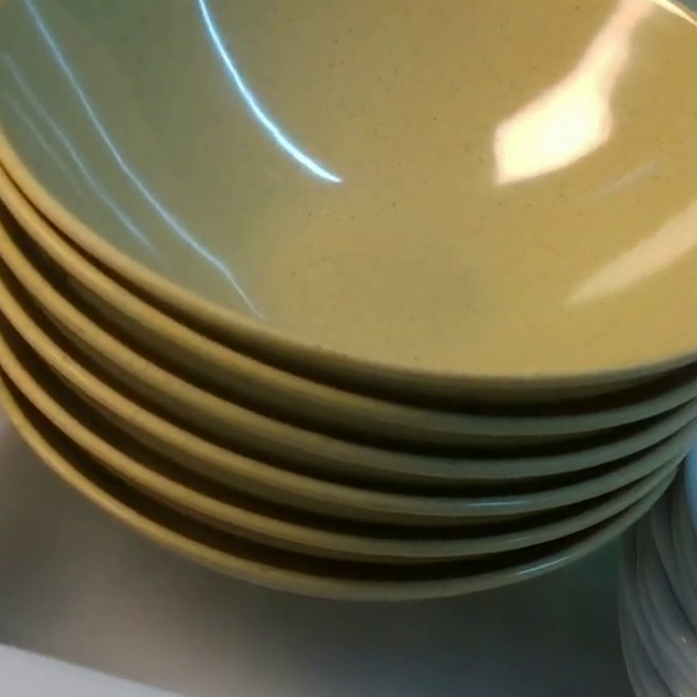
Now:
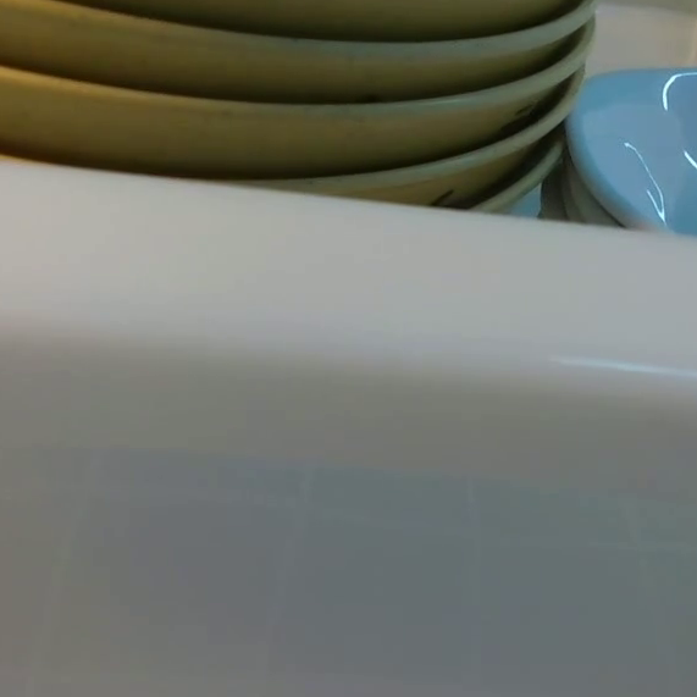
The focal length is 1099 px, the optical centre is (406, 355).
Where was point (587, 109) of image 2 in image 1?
out of view
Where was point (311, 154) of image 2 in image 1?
[451, 519]
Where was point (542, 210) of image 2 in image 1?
[646, 505]
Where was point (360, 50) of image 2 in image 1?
[506, 461]
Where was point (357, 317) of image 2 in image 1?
out of view
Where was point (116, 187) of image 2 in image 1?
out of view
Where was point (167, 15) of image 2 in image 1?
[355, 428]
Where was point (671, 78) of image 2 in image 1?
out of view
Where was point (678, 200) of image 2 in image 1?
out of view
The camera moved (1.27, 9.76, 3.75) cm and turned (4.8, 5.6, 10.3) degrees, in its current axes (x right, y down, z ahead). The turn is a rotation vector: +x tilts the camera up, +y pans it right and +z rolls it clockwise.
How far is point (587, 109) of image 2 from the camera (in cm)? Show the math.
Match in image 1: out of view, so can't triangulate
Depth by eye ≈ 28.5 cm
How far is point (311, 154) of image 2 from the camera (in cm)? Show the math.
Match in image 1: (451, 519)
Lens distortion: small
Corrected for the turn = (451, 519) rotated by (-4.8, -5.6, -10.3) degrees = (381, 613)
Parallax in y = 613 - 154 = 459 px
Pixels from centre = 613 - 355 = 258 px
Depth = (focal length × move down - pixels from centre × move ahead) / parallax = (1099 × 9.76 - 258 × 3.75) / 459 = (10726.24 - 967.5) / 459 = 9758.74 / 459 = 21.3 cm
